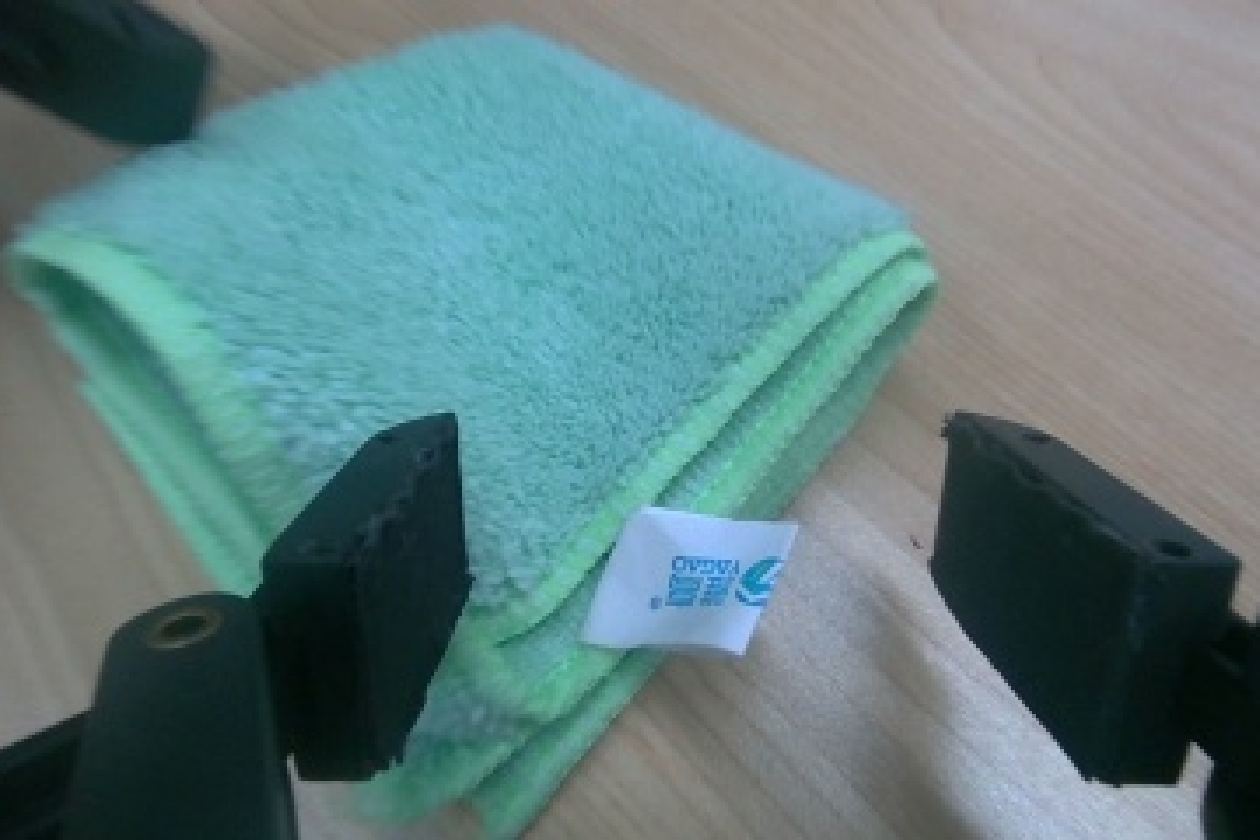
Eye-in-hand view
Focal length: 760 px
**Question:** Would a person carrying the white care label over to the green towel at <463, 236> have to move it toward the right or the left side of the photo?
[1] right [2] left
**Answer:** 2

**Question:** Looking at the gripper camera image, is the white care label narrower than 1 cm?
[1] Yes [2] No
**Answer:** 2

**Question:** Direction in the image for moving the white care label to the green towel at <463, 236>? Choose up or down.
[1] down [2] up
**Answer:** 2

